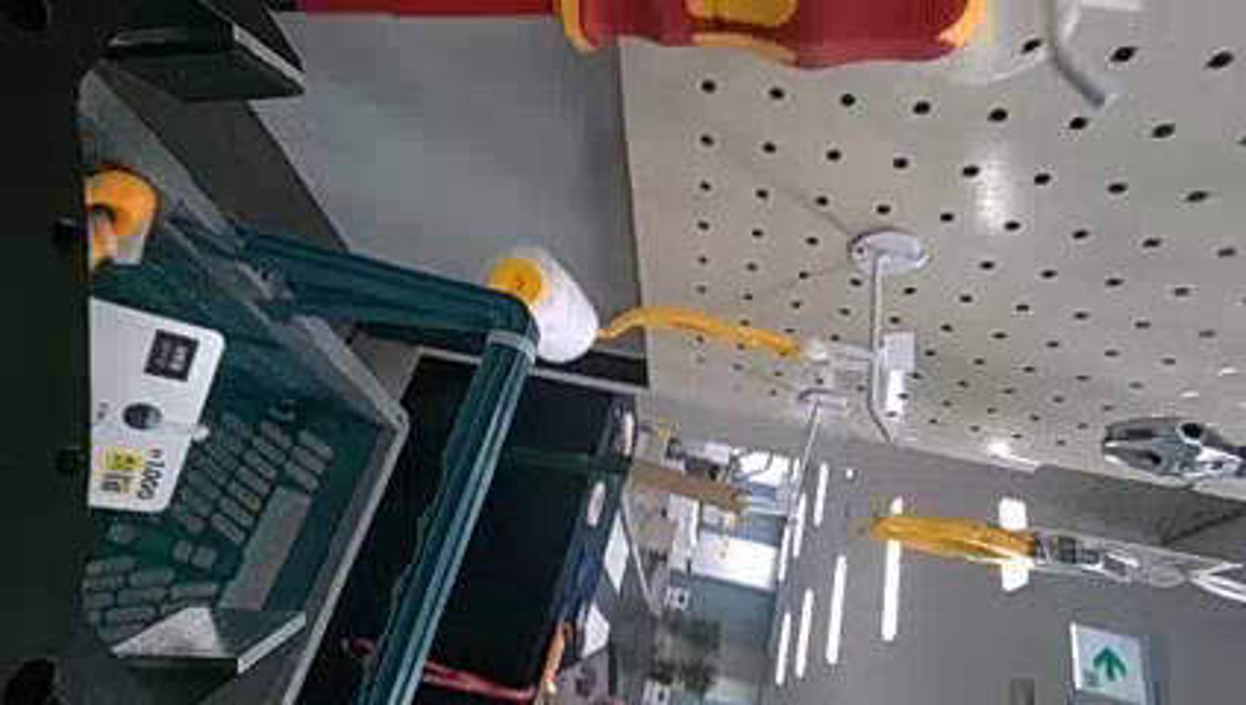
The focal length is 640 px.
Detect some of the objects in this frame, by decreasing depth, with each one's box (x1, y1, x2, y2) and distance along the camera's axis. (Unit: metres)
green exit sign: [1070, 623, 1149, 705]; 2.317 m
yellow handled tool: [867, 514, 1037, 567]; 0.409 m
teal plastic basket: [82, 226, 394, 643]; 0.343 m
white yellow roll: [488, 247, 599, 364]; 0.312 m
white card: [88, 300, 223, 514]; 0.205 m
orange round object: [85, 170, 159, 267]; 0.188 m

